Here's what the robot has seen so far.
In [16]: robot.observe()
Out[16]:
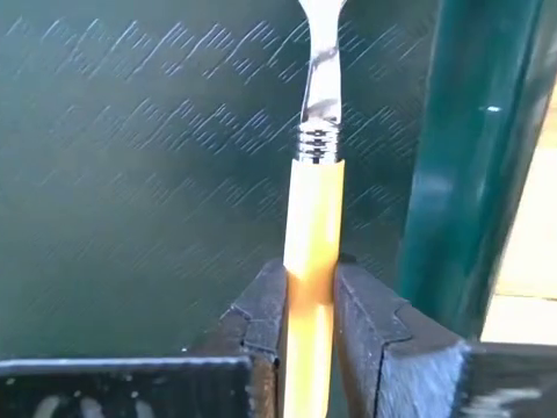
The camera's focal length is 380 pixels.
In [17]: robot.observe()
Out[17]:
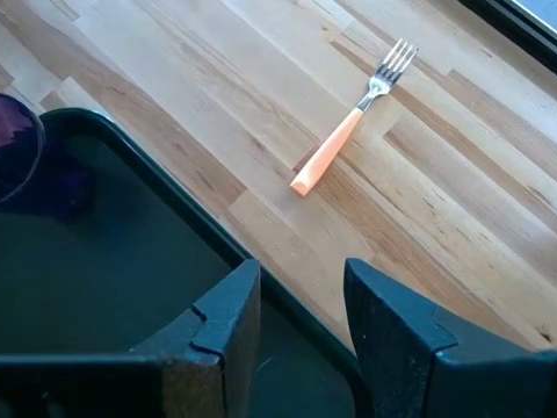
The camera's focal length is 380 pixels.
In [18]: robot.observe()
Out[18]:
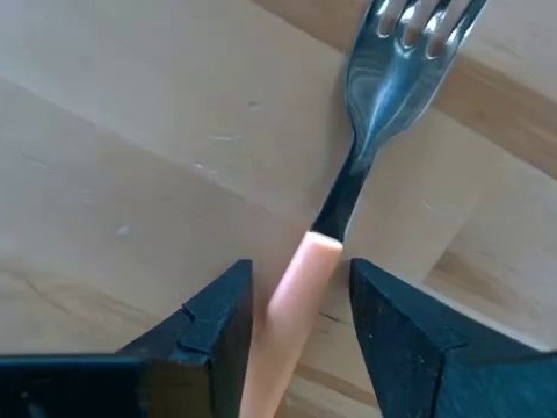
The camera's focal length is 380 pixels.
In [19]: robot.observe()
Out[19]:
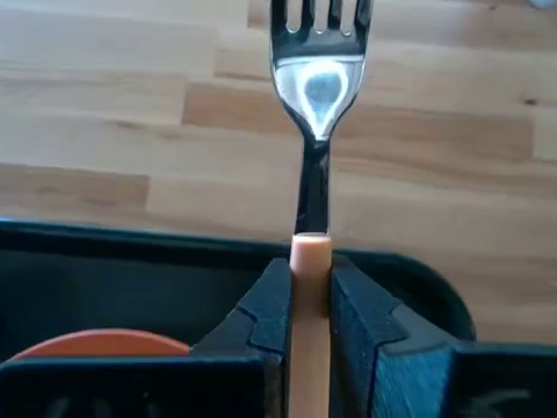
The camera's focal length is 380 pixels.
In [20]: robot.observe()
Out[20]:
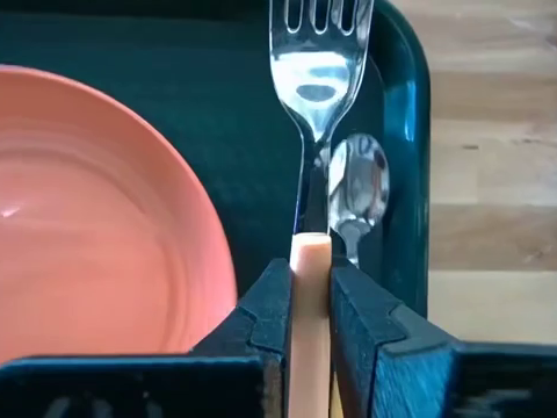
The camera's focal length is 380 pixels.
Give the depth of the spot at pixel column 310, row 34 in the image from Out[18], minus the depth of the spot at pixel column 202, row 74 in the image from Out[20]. -14.0 centimetres
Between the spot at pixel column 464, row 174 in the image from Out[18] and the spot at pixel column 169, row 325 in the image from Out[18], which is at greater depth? The spot at pixel column 464, row 174 in the image from Out[18]
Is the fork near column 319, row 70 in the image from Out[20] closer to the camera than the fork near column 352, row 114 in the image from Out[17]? Yes
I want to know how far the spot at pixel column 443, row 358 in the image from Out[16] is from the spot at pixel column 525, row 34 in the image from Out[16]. 7.9 centimetres
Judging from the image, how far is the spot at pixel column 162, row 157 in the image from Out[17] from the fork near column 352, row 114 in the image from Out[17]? 20.4 centimetres
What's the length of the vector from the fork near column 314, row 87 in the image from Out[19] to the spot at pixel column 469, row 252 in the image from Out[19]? 24.5 centimetres
